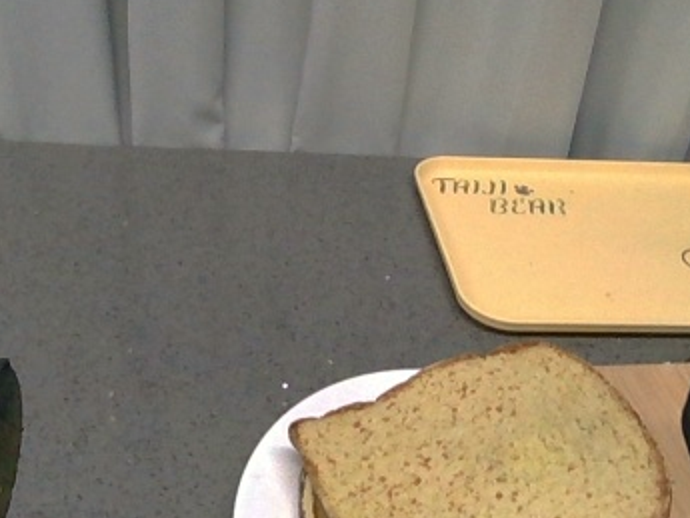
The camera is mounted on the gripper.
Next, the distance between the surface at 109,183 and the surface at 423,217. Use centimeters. 26.5 cm
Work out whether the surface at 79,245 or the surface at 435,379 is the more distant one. the surface at 79,245
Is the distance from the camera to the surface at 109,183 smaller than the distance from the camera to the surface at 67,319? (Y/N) N
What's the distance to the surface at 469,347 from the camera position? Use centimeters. 52.4 cm
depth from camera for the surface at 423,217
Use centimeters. 66.3 cm
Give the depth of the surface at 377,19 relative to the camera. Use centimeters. 65.8 cm
